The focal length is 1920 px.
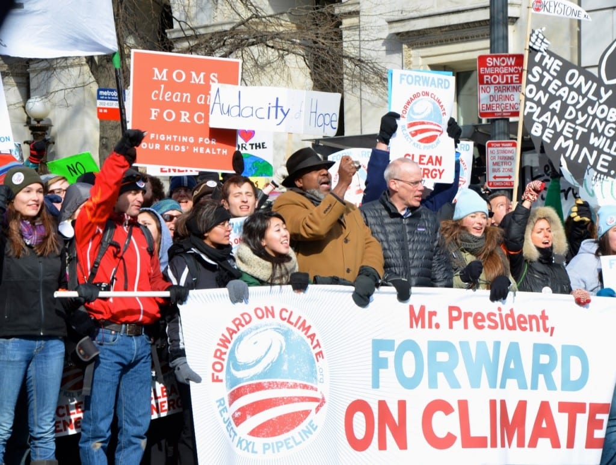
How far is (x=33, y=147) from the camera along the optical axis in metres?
16.5

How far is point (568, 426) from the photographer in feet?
36.2

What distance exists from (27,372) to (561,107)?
822 cm

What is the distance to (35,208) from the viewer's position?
10917 millimetres

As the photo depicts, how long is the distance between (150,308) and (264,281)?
2.21 ft

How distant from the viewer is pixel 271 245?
427 inches

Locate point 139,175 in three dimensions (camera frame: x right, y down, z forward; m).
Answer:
(-1.00, -0.34, 11.36)

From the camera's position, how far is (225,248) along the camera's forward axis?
11.6 m

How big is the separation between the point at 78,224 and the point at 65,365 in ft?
3.99

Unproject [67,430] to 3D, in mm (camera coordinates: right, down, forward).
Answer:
(-1478, 1217, 11782)

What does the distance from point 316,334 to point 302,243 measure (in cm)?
95

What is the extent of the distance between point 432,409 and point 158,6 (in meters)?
29.5

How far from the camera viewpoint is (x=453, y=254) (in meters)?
12.1

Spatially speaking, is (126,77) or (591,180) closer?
(591,180)

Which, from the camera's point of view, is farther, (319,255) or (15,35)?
(15,35)

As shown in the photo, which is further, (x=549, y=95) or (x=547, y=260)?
(x=549, y=95)

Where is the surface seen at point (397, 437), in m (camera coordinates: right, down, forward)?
(0.50, 1.14, 10.68)

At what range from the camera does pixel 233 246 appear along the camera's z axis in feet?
42.7

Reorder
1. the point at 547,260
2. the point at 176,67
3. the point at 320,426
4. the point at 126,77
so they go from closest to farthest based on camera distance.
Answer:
the point at 320,426 < the point at 547,260 < the point at 176,67 < the point at 126,77

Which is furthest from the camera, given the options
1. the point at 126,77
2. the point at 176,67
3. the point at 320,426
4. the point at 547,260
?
the point at 126,77

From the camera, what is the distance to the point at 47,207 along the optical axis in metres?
11.8

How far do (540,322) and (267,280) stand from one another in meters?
1.64

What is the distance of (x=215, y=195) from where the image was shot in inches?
548
